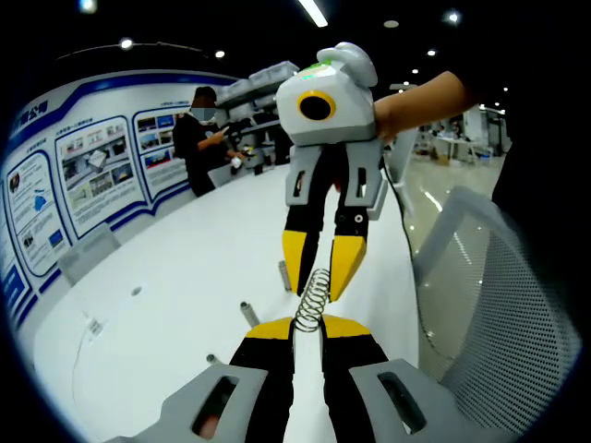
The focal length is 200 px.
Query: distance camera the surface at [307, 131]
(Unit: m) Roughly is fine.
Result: It's roughly 0.15 m from the lens.
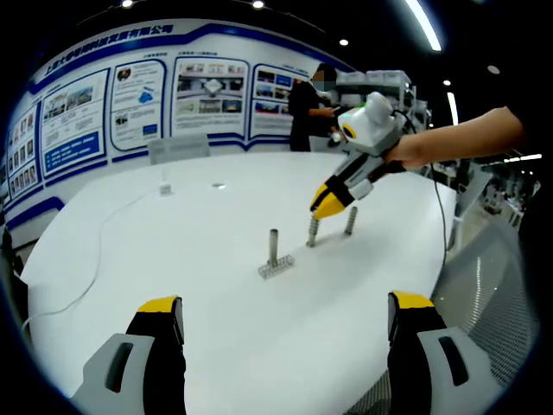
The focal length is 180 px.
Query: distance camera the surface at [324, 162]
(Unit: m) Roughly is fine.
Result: It's roughly 1.06 m from the lens.
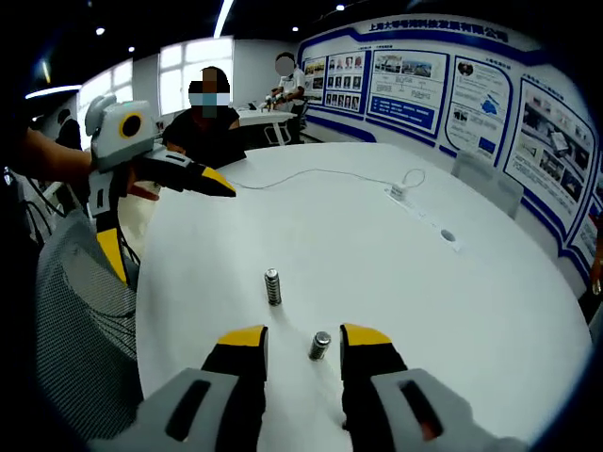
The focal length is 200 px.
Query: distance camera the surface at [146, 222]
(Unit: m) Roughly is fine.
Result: It's roughly 1.57 m from the lens.
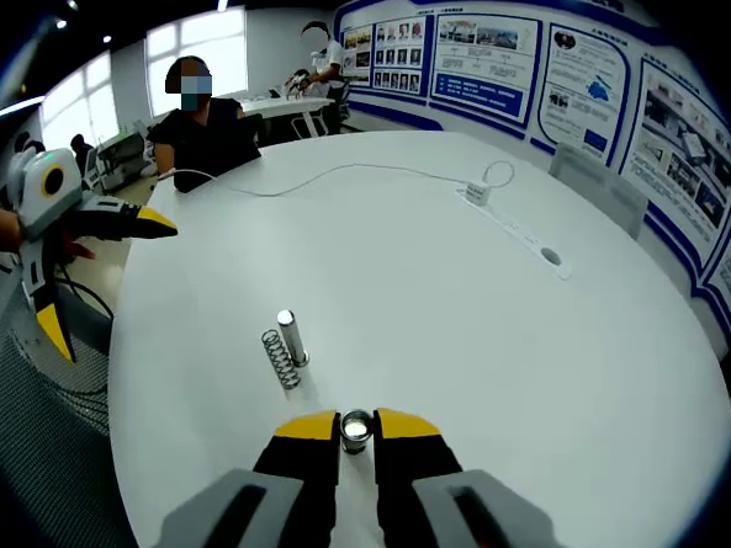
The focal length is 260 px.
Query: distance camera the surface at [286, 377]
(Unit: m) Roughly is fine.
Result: It's roughly 0.18 m from the lens.
